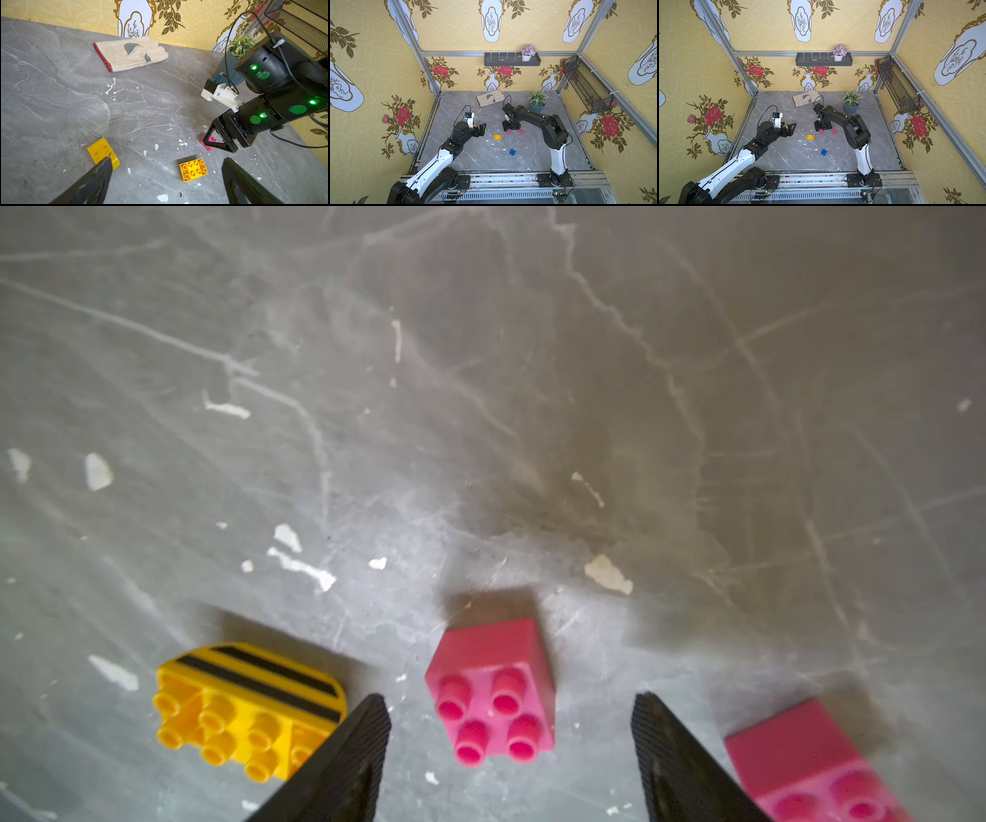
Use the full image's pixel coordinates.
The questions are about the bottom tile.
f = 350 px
In the wrist camera view, aligning the jaws with the pink brick at pixel x=491, y=707 takes a move of 4 mm left and 1 mm up.
